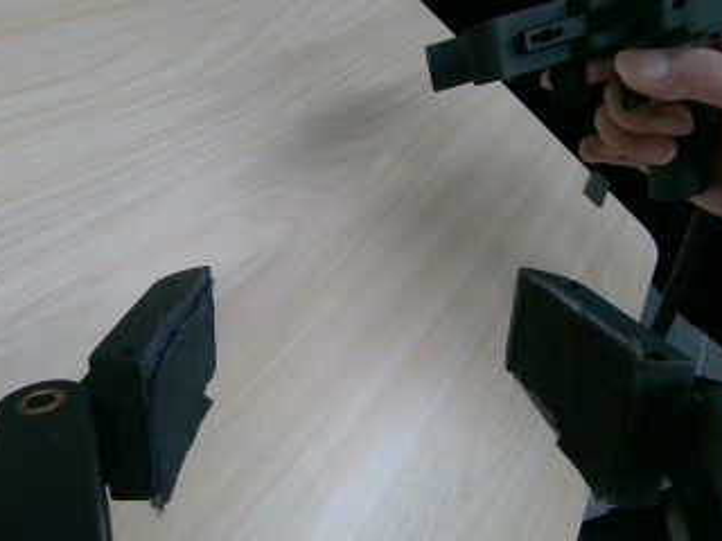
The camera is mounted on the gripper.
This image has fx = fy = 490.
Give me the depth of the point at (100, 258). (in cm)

It's roughly 21.0 centimetres from the lens.

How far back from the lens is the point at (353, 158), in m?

I'd estimate 0.323 metres.

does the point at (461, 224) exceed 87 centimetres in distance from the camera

No.

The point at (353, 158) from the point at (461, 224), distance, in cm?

My estimate is 8.9 centimetres.

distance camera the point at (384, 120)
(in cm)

Roughly 36.0 centimetres.

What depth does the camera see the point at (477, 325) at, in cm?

It's roughly 30.9 centimetres from the lens.

